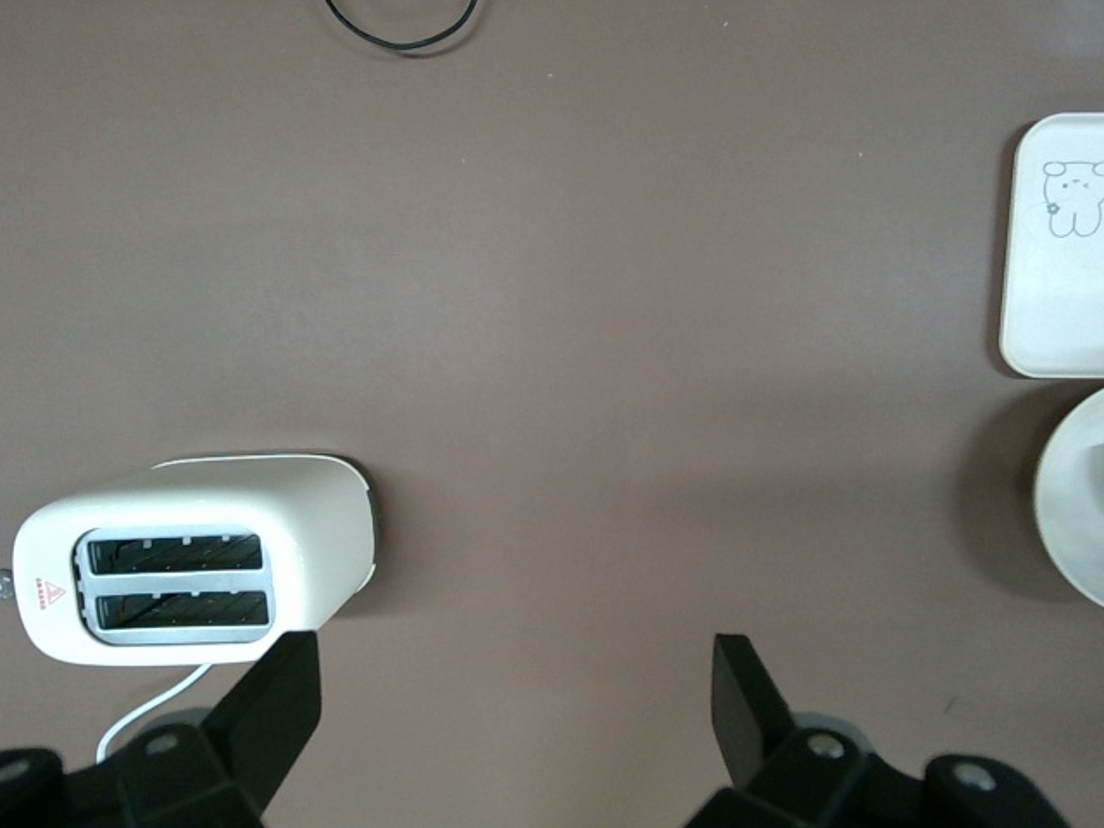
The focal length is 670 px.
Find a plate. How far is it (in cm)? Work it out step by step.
Pixel: (1053, 319)
Edge pixels: (1052, 116), (1052, 376)
Span in pixels = 376 − 116 = 260 px
Real span ≈ 22.3 cm
Depth = focal length × real span / span in pixels = 670 × 22.3 / 260 = 57.5 cm
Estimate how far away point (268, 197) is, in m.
0.60
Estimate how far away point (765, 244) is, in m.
0.59
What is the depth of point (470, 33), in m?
0.58
